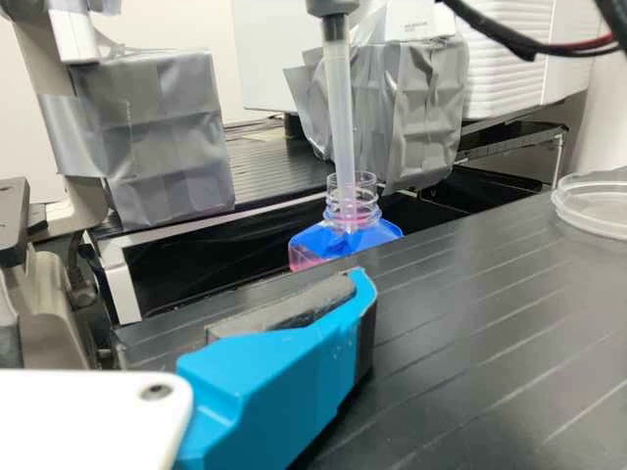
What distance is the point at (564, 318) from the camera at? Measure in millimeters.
183 mm
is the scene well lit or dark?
It's well lit, with bright, even indoor light.
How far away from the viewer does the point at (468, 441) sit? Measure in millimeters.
128 mm
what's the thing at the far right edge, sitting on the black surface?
a clear shallow dish
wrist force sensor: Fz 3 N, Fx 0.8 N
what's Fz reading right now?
Fz is reading 3 N.
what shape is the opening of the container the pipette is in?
round
